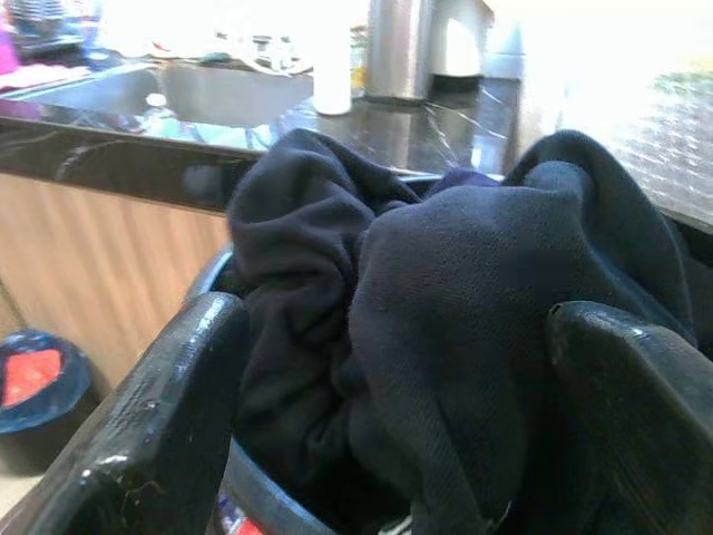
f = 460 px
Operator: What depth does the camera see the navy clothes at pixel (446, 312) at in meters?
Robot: 0.108
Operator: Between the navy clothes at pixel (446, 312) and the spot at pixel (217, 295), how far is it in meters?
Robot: 0.052
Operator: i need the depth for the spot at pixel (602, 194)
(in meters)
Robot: 0.146
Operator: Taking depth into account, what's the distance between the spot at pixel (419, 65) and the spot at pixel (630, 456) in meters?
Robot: 0.765
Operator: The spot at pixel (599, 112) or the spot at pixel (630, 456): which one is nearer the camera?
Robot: spot at pixel (630, 456)
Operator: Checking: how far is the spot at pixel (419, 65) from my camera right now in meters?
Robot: 0.743
